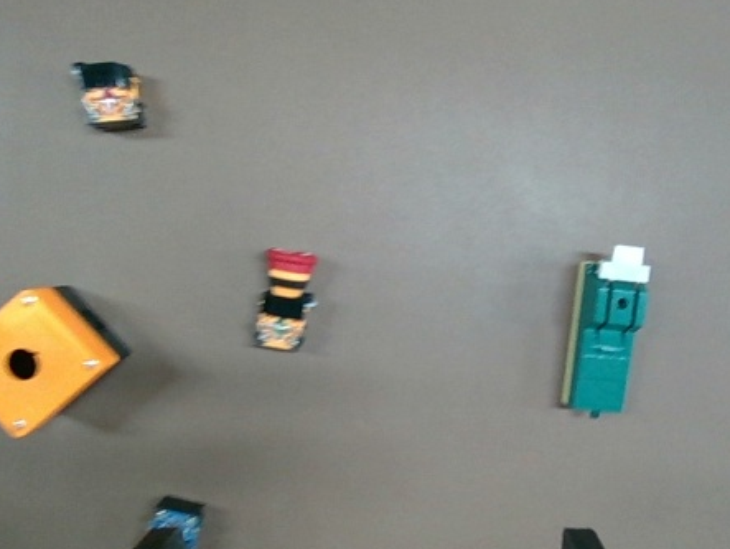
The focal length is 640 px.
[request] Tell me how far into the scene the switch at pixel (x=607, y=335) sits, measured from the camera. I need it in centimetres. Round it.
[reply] Roughly 49 cm.
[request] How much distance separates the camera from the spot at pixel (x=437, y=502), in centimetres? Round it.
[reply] Roughly 52 cm.
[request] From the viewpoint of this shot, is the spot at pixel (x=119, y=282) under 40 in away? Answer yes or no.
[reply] Yes.
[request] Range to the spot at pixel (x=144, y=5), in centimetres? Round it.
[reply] Roughly 50 cm.
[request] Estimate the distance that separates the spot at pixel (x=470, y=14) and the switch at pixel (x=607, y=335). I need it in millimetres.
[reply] Roughly 273 mm.
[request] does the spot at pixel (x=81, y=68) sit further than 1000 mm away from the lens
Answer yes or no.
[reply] No.
